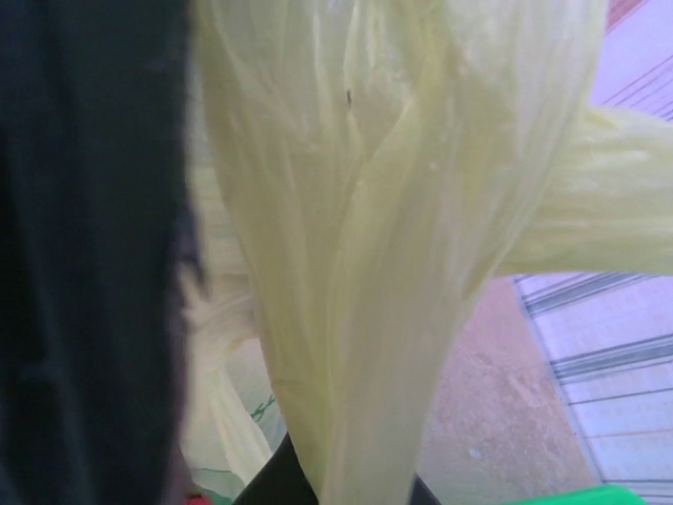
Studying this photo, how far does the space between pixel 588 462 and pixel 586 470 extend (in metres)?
0.029

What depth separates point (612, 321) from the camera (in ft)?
1.521

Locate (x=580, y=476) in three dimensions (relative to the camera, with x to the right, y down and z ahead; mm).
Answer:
(264, 241, 438)

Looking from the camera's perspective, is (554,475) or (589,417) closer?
(554,475)

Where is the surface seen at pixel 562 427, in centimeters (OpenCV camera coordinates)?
(25.2, 19.7, 45.5)

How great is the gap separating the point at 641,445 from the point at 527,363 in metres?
0.141

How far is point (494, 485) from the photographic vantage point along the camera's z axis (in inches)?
14.78

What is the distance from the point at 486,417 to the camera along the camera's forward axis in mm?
406

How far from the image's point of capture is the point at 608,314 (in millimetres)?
467

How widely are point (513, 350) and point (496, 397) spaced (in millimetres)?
67

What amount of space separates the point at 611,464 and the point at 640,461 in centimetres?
3.2

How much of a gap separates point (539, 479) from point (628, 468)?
13.2cm

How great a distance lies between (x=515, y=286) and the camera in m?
0.549

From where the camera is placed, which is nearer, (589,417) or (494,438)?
(494,438)

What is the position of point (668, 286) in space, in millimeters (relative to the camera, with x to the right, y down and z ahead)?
(343, 38, 421)

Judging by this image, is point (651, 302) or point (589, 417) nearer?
point (651, 302)

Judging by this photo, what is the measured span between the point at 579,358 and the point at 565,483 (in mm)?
143

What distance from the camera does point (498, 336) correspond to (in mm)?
467

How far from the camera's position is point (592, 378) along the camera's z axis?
48.3 centimetres

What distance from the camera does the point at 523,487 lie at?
1.283 ft

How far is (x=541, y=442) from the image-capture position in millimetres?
428
